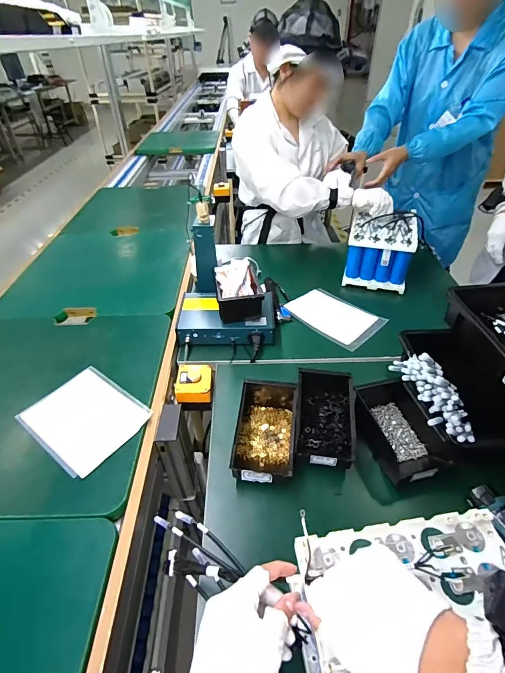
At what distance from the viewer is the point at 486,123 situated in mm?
1061

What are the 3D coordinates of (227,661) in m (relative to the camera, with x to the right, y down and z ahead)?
(-0.021, 0.277, 0.303)

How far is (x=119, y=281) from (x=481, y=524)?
65.34 inches

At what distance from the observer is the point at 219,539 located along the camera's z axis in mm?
544

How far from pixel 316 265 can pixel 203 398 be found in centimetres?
58.7

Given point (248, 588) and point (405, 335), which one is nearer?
point (248, 588)

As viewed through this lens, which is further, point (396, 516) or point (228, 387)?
point (228, 387)

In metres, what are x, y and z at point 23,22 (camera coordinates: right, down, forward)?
(-0.595, -0.815, 0.923)

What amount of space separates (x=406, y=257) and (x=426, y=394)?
46.0 centimetres

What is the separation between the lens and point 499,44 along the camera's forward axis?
3.402 feet

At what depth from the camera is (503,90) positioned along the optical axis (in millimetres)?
1039

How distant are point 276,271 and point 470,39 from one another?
89.8cm

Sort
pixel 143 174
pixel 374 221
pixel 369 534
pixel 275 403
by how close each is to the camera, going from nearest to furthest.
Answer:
pixel 369 534 < pixel 275 403 < pixel 374 221 < pixel 143 174

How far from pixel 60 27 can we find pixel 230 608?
4.498ft

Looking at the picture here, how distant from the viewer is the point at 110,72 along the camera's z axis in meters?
1.753

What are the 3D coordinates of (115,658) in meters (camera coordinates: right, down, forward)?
(-0.168, 0.394, 0.434)

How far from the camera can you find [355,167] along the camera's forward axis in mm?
1103

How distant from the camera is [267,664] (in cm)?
30.6

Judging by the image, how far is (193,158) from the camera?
2.565m

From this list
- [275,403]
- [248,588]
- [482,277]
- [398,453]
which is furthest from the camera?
[482,277]

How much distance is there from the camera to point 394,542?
1.312 feet

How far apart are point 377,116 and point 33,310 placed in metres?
1.273
